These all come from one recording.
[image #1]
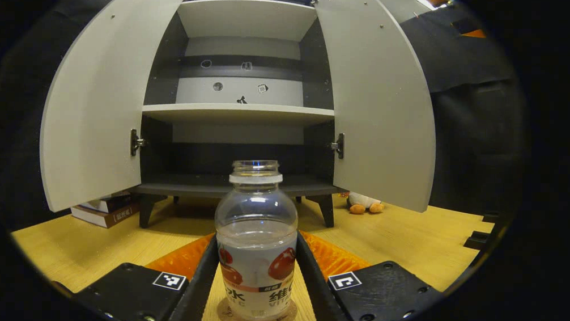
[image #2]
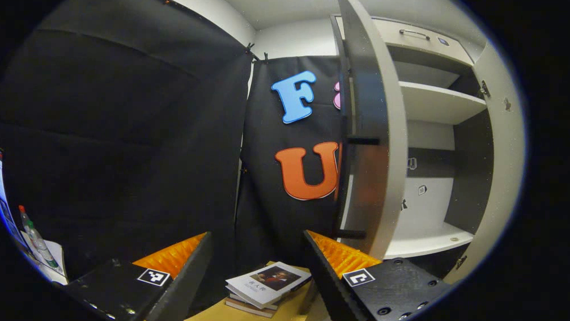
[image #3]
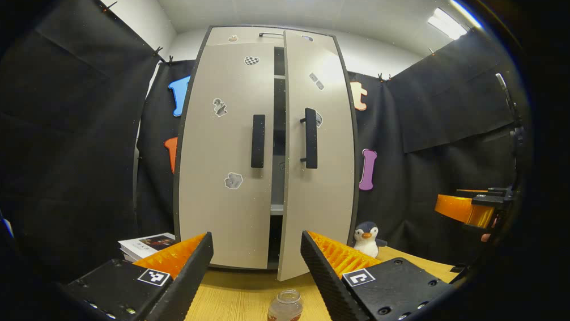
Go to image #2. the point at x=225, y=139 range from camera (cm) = 89.4
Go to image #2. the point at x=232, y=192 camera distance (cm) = 96.2
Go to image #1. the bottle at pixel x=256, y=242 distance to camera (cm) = 10.2
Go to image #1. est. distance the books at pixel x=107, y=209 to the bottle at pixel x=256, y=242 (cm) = 42.7
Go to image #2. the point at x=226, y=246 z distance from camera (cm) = 91.5
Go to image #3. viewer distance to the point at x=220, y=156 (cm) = 44.8
